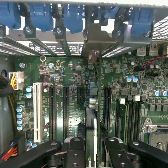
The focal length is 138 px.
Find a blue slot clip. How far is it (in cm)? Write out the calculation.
Pixel: (42, 15)
Edges: (31, 18), (51, 15)
Span in the image = √((51 - 31)² + (18 - 15)²) = 20 px
Actual span ≈ 1.2 cm
Distance = focal length · actual span / span in the image = 138 · 1.2 / 20 = 8.3 cm
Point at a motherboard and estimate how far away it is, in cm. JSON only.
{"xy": [139, 87], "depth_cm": 21.1}
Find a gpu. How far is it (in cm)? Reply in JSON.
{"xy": [91, 129], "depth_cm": 13.2}
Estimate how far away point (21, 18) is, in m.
0.088
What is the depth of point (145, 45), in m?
0.102
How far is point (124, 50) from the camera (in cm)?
13.5
